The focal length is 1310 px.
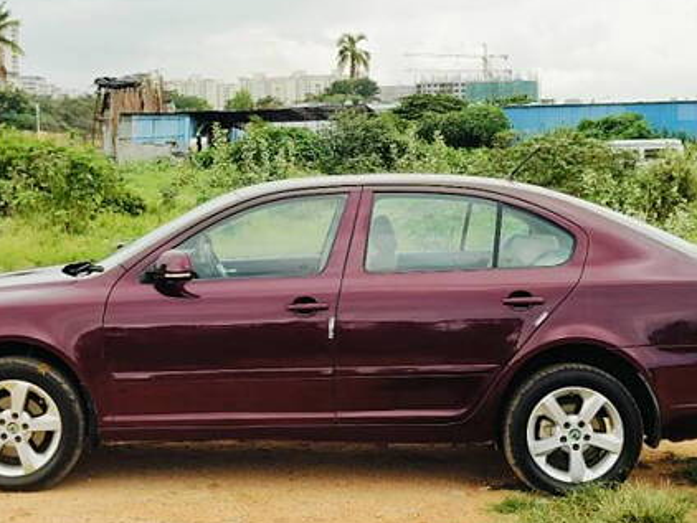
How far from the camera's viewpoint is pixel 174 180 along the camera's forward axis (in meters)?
32.3

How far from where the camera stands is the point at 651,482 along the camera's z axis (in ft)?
22.2

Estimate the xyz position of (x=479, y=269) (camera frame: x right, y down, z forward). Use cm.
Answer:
(65, 4, 657)

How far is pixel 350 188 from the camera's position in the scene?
22.1ft

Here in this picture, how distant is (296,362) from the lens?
6.42 meters

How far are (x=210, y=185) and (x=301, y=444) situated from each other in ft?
54.2

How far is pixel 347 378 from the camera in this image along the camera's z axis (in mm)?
6428

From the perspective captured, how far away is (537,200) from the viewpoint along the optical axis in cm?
674

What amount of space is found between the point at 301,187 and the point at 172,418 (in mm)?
1352

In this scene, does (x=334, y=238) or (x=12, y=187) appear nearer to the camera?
(x=334, y=238)

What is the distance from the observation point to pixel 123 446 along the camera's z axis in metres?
7.60

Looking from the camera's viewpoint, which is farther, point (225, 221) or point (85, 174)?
point (85, 174)

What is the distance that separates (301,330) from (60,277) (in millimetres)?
1328

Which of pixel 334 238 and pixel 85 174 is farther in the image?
pixel 85 174

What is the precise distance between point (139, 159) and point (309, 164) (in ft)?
126

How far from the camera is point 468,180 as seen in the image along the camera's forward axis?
6900 mm

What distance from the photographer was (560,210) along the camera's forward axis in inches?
264

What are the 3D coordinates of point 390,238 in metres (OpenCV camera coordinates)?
(0.21, -0.12, 6.65)

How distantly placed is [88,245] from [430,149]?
24.4 ft

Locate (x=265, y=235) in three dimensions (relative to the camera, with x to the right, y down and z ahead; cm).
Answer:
(-44, -14, 683)

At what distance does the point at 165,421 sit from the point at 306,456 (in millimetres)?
1140
